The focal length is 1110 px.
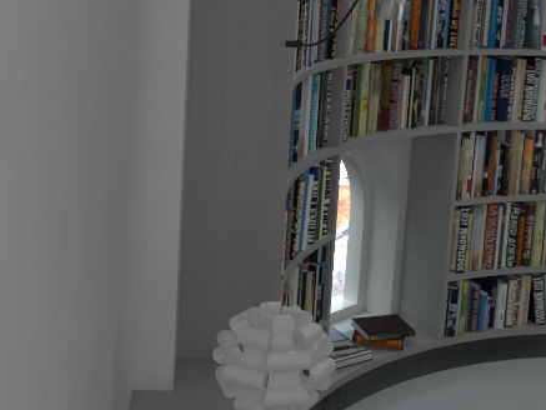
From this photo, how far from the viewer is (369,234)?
232 inches

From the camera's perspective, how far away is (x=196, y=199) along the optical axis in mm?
3823

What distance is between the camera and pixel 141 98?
341 centimetres

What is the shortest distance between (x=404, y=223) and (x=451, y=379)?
2.73ft

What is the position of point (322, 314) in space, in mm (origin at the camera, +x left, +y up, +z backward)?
(-222, -479, -4910)

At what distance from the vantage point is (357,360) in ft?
17.4

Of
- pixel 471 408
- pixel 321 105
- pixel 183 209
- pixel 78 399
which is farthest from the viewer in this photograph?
pixel 471 408

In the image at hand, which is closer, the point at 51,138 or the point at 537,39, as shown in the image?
the point at 51,138

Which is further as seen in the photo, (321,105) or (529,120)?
(529,120)

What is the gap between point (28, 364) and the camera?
155 centimetres

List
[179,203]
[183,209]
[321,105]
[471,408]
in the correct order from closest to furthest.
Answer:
[179,203], [183,209], [321,105], [471,408]

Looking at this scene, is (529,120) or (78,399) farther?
(529,120)

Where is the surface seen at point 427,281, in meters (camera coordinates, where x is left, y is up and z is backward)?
(-0.79, -0.39, -5.65)

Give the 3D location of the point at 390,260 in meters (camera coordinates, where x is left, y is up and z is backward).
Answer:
(-0.62, -0.29, -5.82)

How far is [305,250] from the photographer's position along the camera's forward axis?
4.55 m

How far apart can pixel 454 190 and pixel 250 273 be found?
6.05 ft

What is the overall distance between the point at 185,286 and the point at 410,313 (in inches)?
85.5

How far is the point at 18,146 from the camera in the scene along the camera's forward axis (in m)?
1.37

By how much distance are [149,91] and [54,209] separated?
177 centimetres

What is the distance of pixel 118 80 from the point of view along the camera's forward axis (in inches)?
103

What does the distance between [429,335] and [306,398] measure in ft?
9.47

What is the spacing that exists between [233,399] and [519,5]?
270 cm

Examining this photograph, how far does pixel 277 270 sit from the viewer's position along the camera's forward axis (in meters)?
3.89
